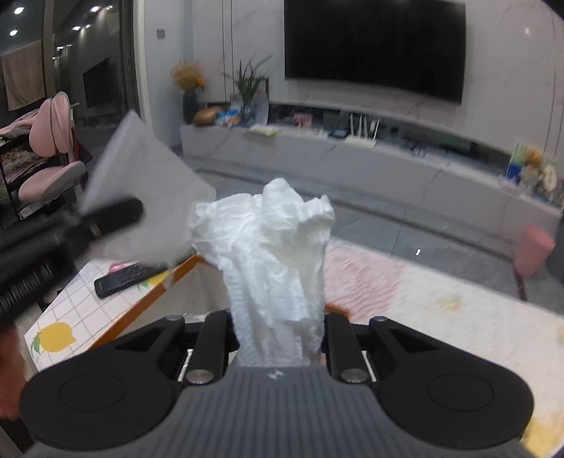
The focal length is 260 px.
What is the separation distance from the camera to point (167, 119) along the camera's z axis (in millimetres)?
2187

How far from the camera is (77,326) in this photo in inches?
13.28

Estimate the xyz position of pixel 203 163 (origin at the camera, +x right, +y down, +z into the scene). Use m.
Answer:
(-0.638, -0.616, 2.112)

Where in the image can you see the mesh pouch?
(141,197)

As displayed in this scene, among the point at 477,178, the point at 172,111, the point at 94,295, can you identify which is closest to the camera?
the point at 94,295

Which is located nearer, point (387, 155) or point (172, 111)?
point (387, 155)

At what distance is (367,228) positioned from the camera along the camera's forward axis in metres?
1.300

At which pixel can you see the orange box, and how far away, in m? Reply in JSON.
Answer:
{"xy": [158, 289], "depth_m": 0.282}

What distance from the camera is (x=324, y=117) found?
5.688 ft

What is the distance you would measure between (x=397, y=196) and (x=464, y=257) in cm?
57.1

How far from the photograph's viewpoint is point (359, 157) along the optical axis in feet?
4.905

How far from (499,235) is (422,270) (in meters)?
1.294

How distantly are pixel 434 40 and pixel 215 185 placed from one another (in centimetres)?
170.3

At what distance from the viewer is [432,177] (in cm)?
130.0

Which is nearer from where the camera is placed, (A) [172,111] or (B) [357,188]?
(B) [357,188]

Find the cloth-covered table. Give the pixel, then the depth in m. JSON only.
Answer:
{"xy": [440, 317], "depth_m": 0.362}

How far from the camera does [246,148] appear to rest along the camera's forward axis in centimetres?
190.9

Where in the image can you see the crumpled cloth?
(268,254)

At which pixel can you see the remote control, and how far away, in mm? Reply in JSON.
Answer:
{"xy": [127, 278], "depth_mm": 425}

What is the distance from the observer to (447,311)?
371 mm

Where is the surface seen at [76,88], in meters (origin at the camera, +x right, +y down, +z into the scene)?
(-1.818, -1.323, 1.552)

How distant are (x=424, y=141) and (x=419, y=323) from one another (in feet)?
4.969
